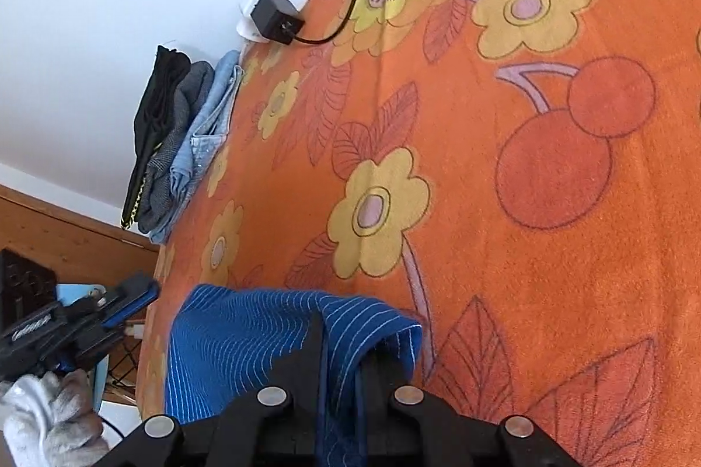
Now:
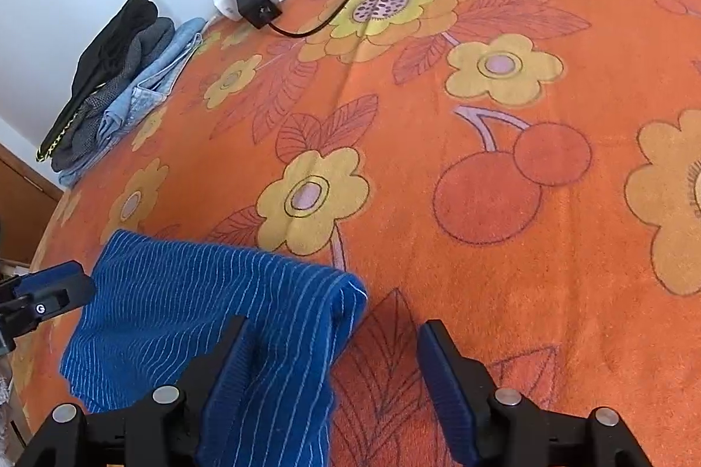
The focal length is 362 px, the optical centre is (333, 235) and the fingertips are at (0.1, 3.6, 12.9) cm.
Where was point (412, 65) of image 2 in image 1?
[440, 37]
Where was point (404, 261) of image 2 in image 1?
[478, 264]
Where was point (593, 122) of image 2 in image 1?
[646, 44]
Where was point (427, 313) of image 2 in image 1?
[511, 319]
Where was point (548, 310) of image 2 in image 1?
[640, 294]
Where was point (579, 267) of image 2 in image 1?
[668, 232]
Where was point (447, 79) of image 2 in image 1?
[479, 41]
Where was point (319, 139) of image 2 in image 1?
[370, 146]
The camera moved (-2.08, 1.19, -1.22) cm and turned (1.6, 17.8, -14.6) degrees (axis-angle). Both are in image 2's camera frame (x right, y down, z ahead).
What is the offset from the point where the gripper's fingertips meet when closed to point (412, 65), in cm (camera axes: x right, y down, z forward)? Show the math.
Match in image 1: (440, 37)
Lens distortion: too large to triangulate
Depth ~ 20.8 cm
Right of the camera ~ 5.1 cm
Down from the camera ~ -10.8 cm
Offset = (right, down, depth) - fingertips = (5.1, -10.8, 20.8) - (0.1, 3.6, 12.9) = (5.0, -14.4, 7.9) cm
Between the fingers? no
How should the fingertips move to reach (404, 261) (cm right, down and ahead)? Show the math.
Match in image 1: (478, 264)
Lens distortion: too large to triangulate
Depth ~ 14.7 cm
Right of the camera = (x - centre x) * depth / focal length = (404 - 333) * 14.7 / 362 = 2.9 cm
Down from the camera = (y - centre y) * depth / focal length = (261 - 235) * 14.7 / 362 = 1.1 cm
Offset = (right, down, depth) - fingertips = (2.9, 1.1, 14.7) - (0.1, 3.6, 12.9) = (2.8, -2.5, 1.8) cm
Between the fingers? no
